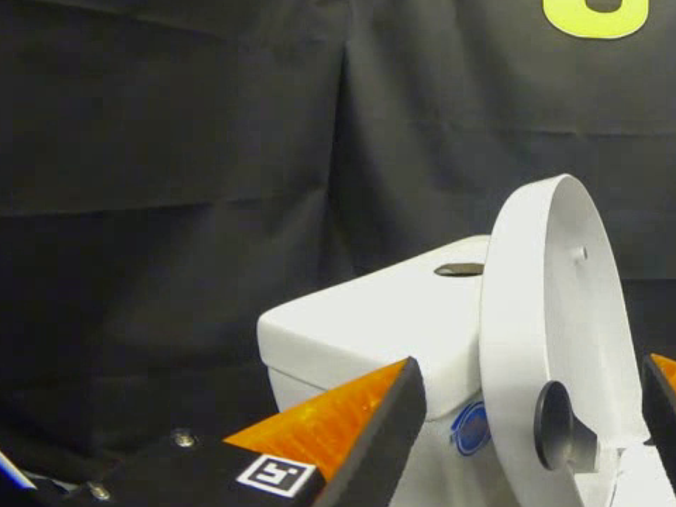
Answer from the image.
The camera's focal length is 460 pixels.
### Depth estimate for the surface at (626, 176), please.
About 89.7 cm

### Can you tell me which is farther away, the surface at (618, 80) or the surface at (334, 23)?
The surface at (334, 23)

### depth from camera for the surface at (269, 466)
About 9.5 cm

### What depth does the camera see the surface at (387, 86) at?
About 104.9 cm

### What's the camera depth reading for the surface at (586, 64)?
About 90.6 cm

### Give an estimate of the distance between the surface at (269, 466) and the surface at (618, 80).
About 115.8 cm

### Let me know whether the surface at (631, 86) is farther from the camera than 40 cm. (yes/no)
Yes

